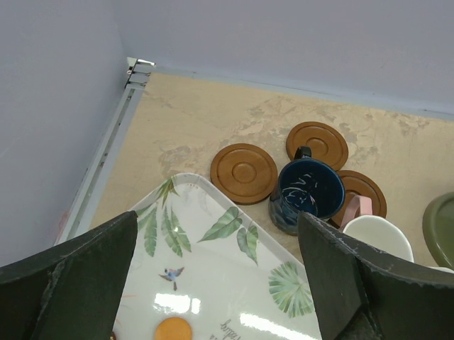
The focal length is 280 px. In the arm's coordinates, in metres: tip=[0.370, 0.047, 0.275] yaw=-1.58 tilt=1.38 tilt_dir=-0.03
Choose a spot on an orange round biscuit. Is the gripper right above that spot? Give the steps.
Orange round biscuit: pixel (174, 329)
Going straight down, the gripper lands at: (210, 287)
Error right in the image ≈ -0.043 m
Error up in the image ≈ -0.047 m
Image right, in the arm's axes = (cos(yaw), sin(yaw)) = (cos(-1.58), sin(-1.58)) = (-0.009, -1.000)
Image up, in the arm's axes = (-sin(yaw), cos(yaw)) = (1.000, -0.009)
Move = error right × image right + error up × image up = -0.043 × (-0.009, -1.000) + (-0.047) × (1.000, -0.009) = (-0.047, 0.043) m
Goal = tip + move = (0.370, 0.047) + (-0.047, 0.043) = (0.323, 0.090) m
Distance to move = √((-0.047)² + 0.043²) = 0.064 m
Lined up (within 0.02 m)? 0.064 ≥ 0.02, so no
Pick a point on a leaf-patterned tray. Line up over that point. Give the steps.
Leaf-patterned tray: pixel (207, 268)
Going straight down, the gripper lands at: (210, 287)
Error right in the image ≈ -0.005 m
Error up in the image ≈ 0.025 m
Image right, in the arm's axes = (cos(yaw), sin(yaw)) = (cos(-1.58), sin(-1.58)) = (-0.009, -1.000)
Image up, in the arm's axes = (-sin(yaw), cos(yaw)) = (1.000, -0.009)
Move = error right × image right + error up × image up = -0.005 × (-0.009, -1.000) + 0.025 × (1.000, -0.009) = (0.025, 0.005) m
Goal = tip + move = (0.370, 0.047) + (0.025, 0.005) = (0.395, 0.052) m
Distance to move = √(0.025² + 0.005²) = 0.025 m
Lined up already (within 0.02 m)? 0.025 ≥ 0.02, so no
